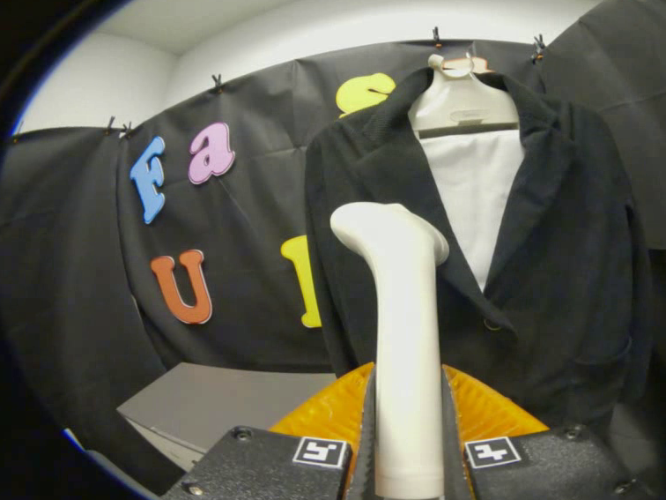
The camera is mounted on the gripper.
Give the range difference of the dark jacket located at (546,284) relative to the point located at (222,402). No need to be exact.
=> -0.23 m.
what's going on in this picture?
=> A gripper holds up a steamer-like object in front of a hanging jacket, with cutout letters on the backdrop behind.
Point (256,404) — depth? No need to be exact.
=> 0.45 m.
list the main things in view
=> jacket on a hanger, handheld steamer-like object, gripper, wall letters, box-like surface, backdrop
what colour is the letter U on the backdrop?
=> The letter U is orange-red.
